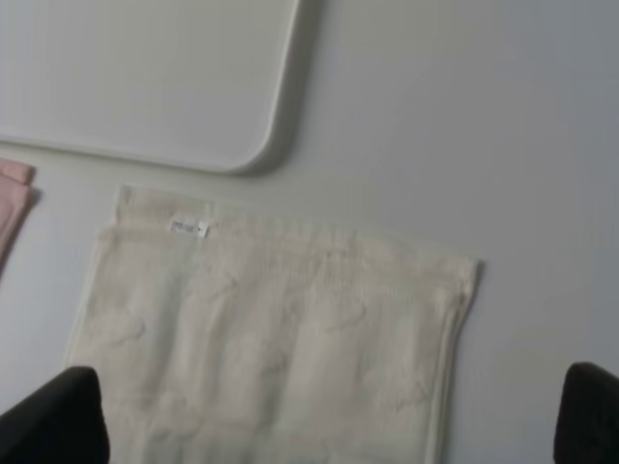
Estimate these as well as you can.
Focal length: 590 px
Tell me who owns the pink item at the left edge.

I can't tell from the photo.

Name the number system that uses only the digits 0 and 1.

Binary

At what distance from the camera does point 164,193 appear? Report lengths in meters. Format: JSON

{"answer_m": 0.417}

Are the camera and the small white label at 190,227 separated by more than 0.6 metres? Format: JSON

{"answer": false}

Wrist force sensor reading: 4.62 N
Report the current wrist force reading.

4.62 N

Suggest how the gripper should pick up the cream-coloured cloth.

Pinch a small fold of the fabric gently near an edge and lift slowly so it doesn't bunch up or slip.

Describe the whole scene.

A cream-coloured piece of fabric with a small tag lies on a plain pale surface. Part of a white, round-cornered object is at the upper left, and a bit of something pink shows at the left edge. Two dark gripper tips are visible in the lower corners.

